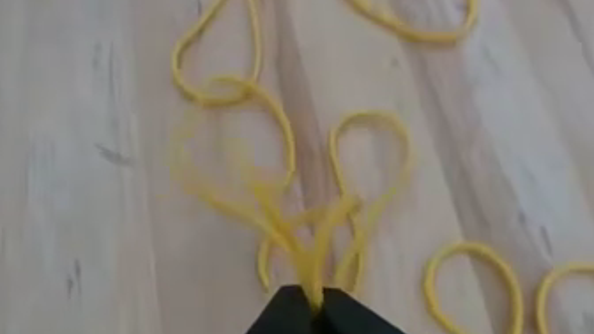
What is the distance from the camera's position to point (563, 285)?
176mm

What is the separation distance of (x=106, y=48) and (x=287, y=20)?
0.064m

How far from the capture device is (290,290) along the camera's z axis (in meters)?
0.105

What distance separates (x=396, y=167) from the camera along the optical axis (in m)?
0.186

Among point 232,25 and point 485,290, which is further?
point 232,25

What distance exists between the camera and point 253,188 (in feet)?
0.573

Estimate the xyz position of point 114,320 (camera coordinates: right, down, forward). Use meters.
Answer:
(-0.050, 0.042, 0.149)

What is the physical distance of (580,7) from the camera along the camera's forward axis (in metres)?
0.234

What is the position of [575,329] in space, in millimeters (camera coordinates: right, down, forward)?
(81, 48, 170)

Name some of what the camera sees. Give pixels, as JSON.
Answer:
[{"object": "rubber bands", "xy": [306, 276]}]

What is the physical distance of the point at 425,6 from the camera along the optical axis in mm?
221

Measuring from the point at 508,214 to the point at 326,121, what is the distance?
0.213ft

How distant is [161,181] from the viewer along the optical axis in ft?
0.560

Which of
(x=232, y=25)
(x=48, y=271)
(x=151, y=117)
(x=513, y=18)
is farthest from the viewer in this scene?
(x=513, y=18)

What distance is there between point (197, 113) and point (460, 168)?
87 millimetres

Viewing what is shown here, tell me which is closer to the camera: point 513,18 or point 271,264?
point 271,264

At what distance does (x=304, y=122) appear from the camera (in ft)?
0.619
